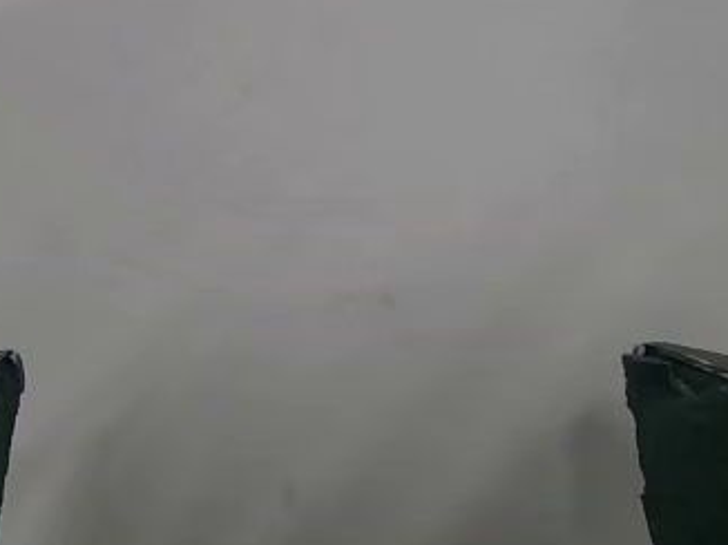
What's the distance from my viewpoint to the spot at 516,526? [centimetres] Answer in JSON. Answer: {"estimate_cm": 11.9}
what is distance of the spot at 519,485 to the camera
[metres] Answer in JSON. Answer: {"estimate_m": 0.123}
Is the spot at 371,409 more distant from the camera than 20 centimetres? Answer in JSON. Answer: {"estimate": false}
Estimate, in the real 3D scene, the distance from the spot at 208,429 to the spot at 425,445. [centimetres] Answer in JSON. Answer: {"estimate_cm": 3.2}
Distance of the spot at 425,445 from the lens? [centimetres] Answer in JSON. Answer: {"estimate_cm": 12.9}
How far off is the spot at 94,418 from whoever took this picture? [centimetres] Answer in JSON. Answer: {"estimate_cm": 13.2}
